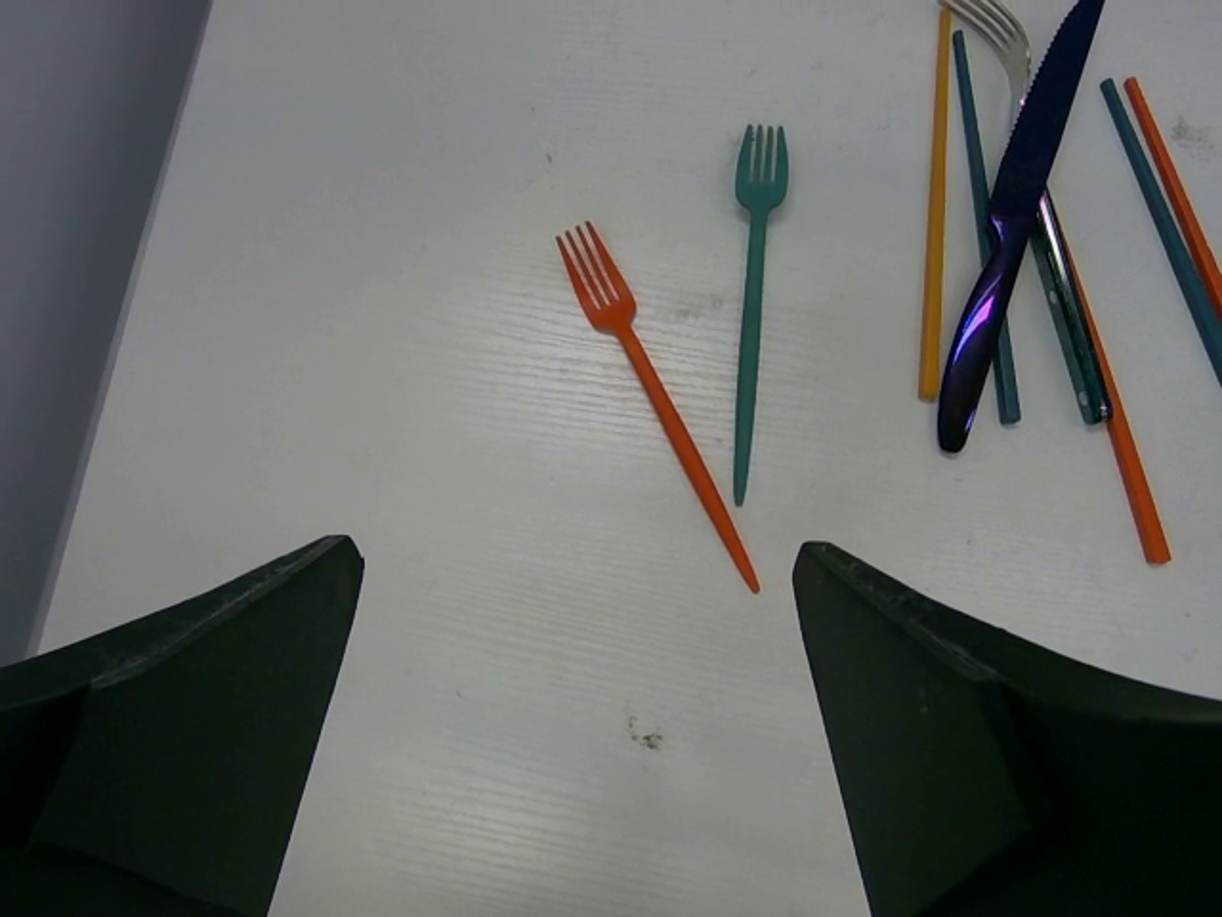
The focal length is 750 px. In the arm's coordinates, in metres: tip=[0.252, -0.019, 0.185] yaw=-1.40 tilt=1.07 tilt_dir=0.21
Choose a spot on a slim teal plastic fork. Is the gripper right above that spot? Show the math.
Slim teal plastic fork: at (760, 182)
Where the gripper would land: (618, 587)
Gap right in the image: about 0.064 m
Gap up in the image: about 0.176 m
Image right, in the arm's axes = (cos(yaw), sin(yaw)) = (cos(-1.40), sin(-1.40)) = (0.170, -0.985)
Image up, in the arm's axes = (-sin(yaw), cos(yaw)) = (0.985, 0.170)
Move = gap right * image right + gap up * image up = 0.064 * (0.170, -0.985) + 0.176 * (0.985, 0.170) = (0.184, -0.033) m
Goal = tip + move = (0.252, -0.019) + (0.184, -0.033) = (0.436, -0.052) m
Distance to move = sqrt(0.184^2 + (-0.033)^2) = 0.187 m
Lined up (within 0.02 m)? 0.187 >= 0.02, so no
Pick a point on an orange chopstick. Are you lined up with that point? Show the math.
Orange chopstick: at (1173, 186)
Where the gripper would land: (618, 587)
Gap right in the image: about 0.242 m
Gap up in the image: about 0.171 m
Image right, in the arm's axes = (cos(yaw), sin(yaw)) = (cos(-1.40), sin(-1.40)) = (0.170, -0.985)
Image up, in the arm's axes = (-sin(yaw), cos(yaw)) = (0.985, 0.170)
Move = gap right * image right + gap up * image up = 0.242 * (0.170, -0.985) + 0.171 * (0.985, 0.170) = (0.210, -0.209) m
Goal = tip + move = (0.252, -0.019) + (0.210, -0.209) = (0.462, -0.228) m
Distance to move = sqrt(0.210^2 + (-0.209)^2) = 0.296 m
Lined up (within 0.02 m)? 0.296 >= 0.02, so no
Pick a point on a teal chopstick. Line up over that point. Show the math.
Teal chopstick: at (1194, 291)
Where the gripper would land: (618, 587)
Gap right in the image: about 0.245 m
Gap up in the image: about 0.123 m
Image right, in the arm's axes = (cos(yaw), sin(yaw)) = (cos(-1.40), sin(-1.40)) = (0.170, -0.985)
Image up, in the arm's axes = (-sin(yaw), cos(yaw)) = (0.985, 0.170)
Move = gap right * image right + gap up * image up = 0.245 * (0.170, -0.985) + 0.123 * (0.985, 0.170) = (0.163, -0.220) m
Goal = tip + move = (0.252, -0.019) + (0.163, -0.220) = (0.415, -0.239) m
Distance to move = sqrt(0.163^2 + (-0.220)^2) = 0.274 m
Lined up already (within 0.02 m)? 0.274 >= 0.02, so no
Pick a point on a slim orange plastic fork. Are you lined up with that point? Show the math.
Slim orange plastic fork: at (600, 287)
Where the gripper would land: (618, 587)
Gap right in the image: about -0.008 m
Gap up in the image: about 0.132 m
Image right, in the arm's axes = (cos(yaw), sin(yaw)) = (cos(-1.40), sin(-1.40)) = (0.170, -0.985)
Image up, in the arm's axes = (-sin(yaw), cos(yaw)) = (0.985, 0.170)
Move = gap right * image right + gap up * image up = -0.008 * (0.170, -0.985) + 0.132 * (0.985, 0.170) = (0.129, 0.030) m
Goal = tip + move = (0.252, -0.019) + (0.129, 0.030) = (0.381, 0.011) m
Distance to move = sqrt(0.129^2 + 0.030^2) = 0.132 m
Lined up (within 0.02 m)? 0.132 >= 0.02, so no
